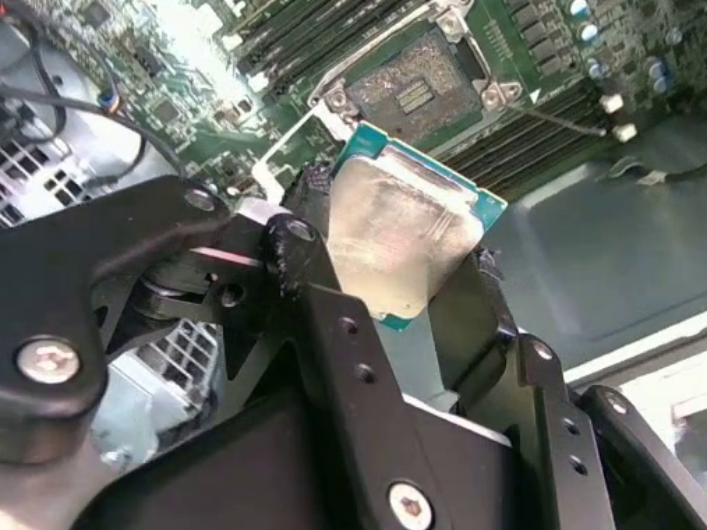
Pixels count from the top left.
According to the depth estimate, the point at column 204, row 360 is 37.4 centimeters from the camera.
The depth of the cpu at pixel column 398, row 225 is 14.4 centimeters.
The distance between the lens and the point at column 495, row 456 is 8.7 centimeters.
